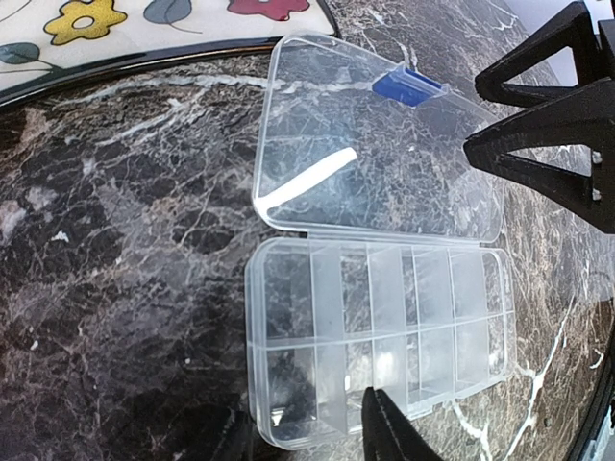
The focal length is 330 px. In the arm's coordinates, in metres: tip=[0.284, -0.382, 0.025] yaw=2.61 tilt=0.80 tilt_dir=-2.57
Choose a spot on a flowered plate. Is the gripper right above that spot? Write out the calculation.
Flowered plate: at (56, 42)
Where the gripper would land: (298, 401)
Error right in the image ≈ -0.099 m
Error up in the image ≈ 0.118 m
Image right, in the arm's axes = (cos(yaw), sin(yaw)) = (cos(2.61), sin(2.61)) = (-0.862, 0.507)
Image up, in the arm's axes = (-sin(yaw), cos(yaw)) = (-0.507, -0.862)
Move = error right × image right + error up × image up = -0.099 × (-0.862, 0.507) + 0.118 × (-0.507, -0.862) = (0.026, -0.152) m
New position = tip + move = (0.284, -0.382) + (0.026, -0.152) = (0.310, -0.534) m
Length of the move = √(0.026² + (-0.152)²) = 0.154 m
Lined up (within 0.02 m)? 0.154 ≥ 0.02, so no
